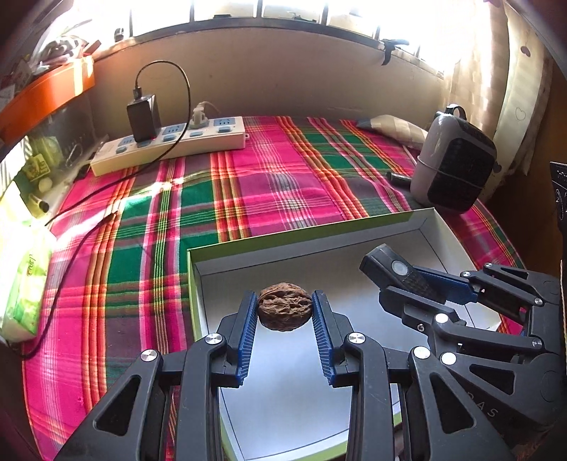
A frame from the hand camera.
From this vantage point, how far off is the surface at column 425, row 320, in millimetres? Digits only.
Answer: 94
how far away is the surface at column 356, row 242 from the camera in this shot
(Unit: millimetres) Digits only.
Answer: 193
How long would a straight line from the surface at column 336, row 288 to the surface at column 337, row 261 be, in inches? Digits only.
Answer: 1.0
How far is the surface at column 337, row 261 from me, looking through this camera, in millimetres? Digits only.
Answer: 182
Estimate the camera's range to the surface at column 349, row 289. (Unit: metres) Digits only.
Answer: 0.167
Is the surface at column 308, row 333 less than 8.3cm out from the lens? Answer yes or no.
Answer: no
